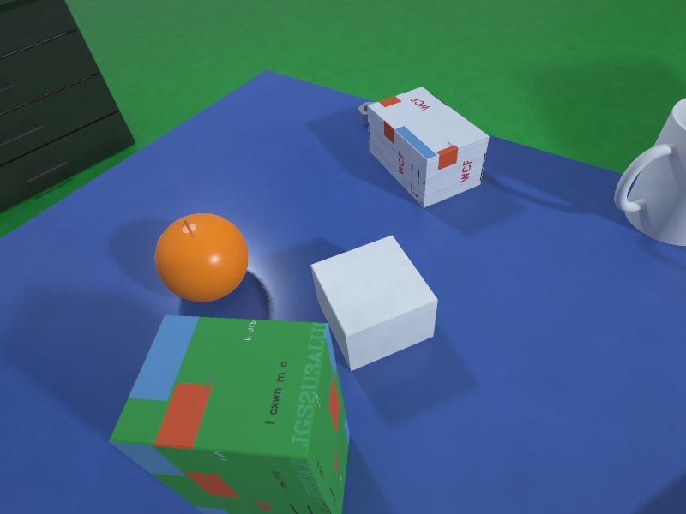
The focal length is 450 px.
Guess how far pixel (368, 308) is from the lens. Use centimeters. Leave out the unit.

34.6

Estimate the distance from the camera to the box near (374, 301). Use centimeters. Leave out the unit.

35.1

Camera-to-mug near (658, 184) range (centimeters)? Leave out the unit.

41.1

